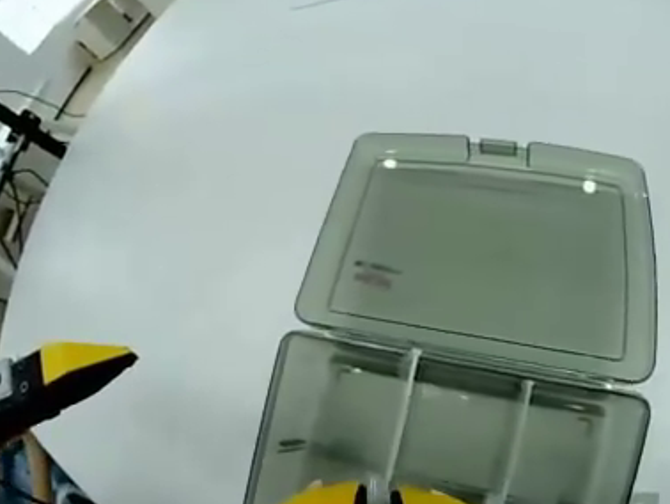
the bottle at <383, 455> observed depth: not in view
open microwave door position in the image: can't see any open microwave door
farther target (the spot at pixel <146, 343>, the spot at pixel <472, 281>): the spot at pixel <146, 343>
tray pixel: <275, 426>
